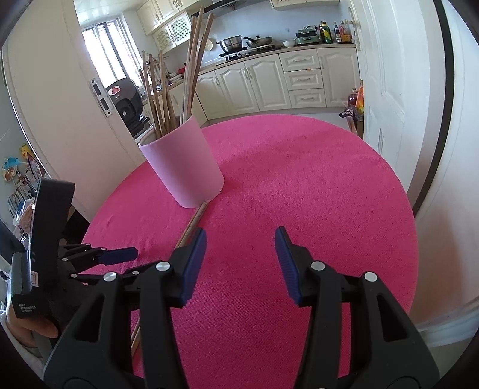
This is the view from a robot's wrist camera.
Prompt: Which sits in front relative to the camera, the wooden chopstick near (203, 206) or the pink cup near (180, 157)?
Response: The nearer one is the pink cup.

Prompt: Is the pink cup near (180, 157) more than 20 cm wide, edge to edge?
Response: No.

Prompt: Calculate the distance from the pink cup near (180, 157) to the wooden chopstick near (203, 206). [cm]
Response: Roughly 7.4 cm.

